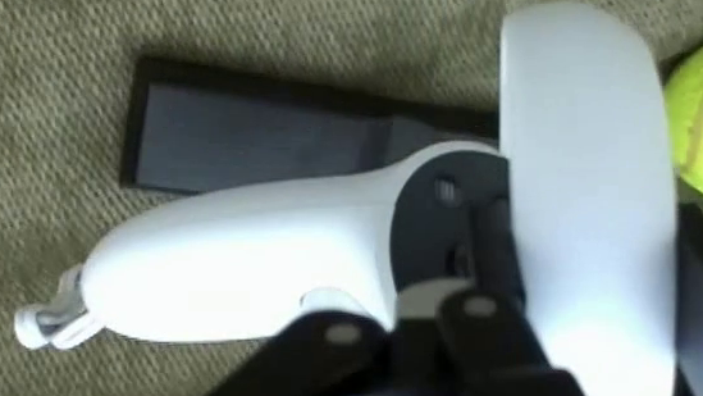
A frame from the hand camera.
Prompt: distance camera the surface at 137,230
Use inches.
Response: Its depth is about 8.7 in.

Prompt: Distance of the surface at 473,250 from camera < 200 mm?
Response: Yes.

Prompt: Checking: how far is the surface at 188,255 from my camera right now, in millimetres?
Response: Estimated at 212 mm.

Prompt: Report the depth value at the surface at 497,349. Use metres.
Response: Depth: 0.118 m.

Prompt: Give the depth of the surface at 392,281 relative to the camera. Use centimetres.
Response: The surface at 392,281 sits about 19.7 cm away.

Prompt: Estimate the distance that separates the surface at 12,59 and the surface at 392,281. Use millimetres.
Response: 170 mm

